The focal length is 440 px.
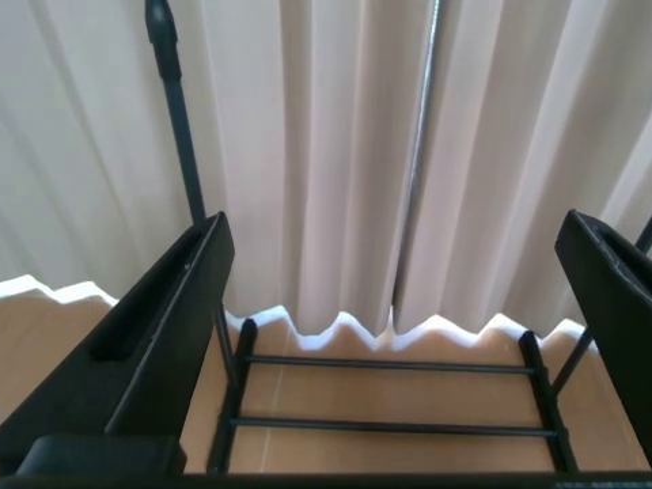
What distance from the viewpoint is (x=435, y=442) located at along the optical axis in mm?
1010

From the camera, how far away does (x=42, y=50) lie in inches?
33.93

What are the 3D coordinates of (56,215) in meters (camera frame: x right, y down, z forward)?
(-0.652, -0.072, 1.152)

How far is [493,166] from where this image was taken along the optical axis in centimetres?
88.8

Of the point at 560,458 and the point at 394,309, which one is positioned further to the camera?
the point at 394,309

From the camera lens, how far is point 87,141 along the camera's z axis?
984 mm

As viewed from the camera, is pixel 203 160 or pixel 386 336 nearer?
pixel 203 160

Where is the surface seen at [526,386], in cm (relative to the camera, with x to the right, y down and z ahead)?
(51.2, 36.3, 110.5)

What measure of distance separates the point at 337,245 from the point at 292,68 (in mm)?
437

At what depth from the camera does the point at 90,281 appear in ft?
4.395

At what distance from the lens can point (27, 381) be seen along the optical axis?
1.164 meters

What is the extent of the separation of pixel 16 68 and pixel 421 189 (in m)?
0.800

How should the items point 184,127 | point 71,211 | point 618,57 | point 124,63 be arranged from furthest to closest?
point 71,211 → point 124,63 → point 618,57 → point 184,127

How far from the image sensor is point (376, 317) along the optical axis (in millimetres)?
1162

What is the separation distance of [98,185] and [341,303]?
0.655m

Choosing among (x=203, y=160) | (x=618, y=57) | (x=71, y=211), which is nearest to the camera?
(x=618, y=57)

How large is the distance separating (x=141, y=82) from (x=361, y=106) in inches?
16.37

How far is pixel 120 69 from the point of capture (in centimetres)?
86.3

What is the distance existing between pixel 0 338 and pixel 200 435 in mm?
646

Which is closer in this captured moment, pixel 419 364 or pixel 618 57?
pixel 618 57

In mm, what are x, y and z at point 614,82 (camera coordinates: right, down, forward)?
(526, -296, 770)

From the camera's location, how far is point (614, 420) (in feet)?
3.391

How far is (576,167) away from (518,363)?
0.549 meters
